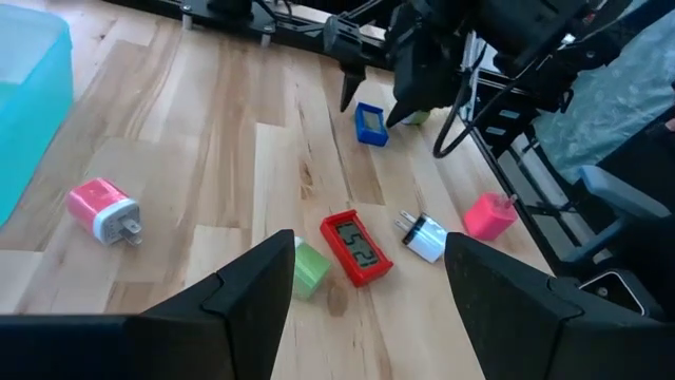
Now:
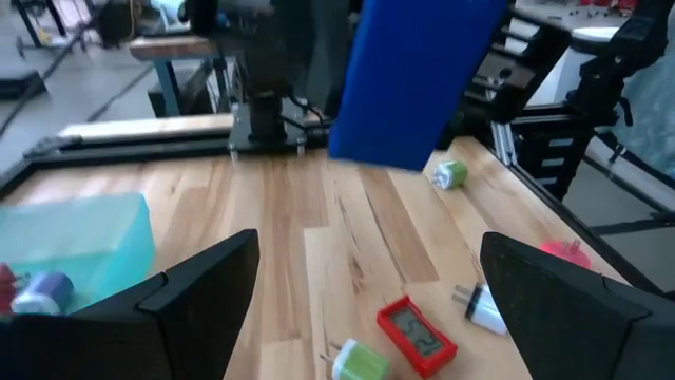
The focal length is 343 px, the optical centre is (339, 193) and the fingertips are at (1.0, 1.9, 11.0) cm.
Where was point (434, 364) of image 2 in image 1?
[368, 276]
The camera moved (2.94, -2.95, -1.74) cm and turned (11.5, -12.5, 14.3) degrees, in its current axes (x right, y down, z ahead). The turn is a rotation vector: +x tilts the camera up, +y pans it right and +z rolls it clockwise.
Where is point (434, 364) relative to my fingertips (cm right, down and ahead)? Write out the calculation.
Same point in image 1: (368, 276)
Lens distortion: small
Corrected for the turn = (368, 276) rotated by (-11.5, 12.5, -14.3) degrees = (483, 338)
Disparity in x = 483 - 434 = 49 px
Pixels from centre = 483 - 339 = 144 px
Depth = (focal length * move right - pixels from centre * move ahead) / disparity = (343 * 2.94 - 144 * (-1.74)) / 49 = (1008.42 - (-250.56)) / 49 = 1258.98 / 49 = 25.7 cm
Right of the camera ~ 7.2 cm
Down from the camera ~ 13.0 cm
Offset = (right, down, depth) - fingertips = (7.2, 13.0, 25.7) - (1.0, 1.9, 11.0) = (6.2, 11.1, 14.7) cm
Is that point where the fingertips would close? no
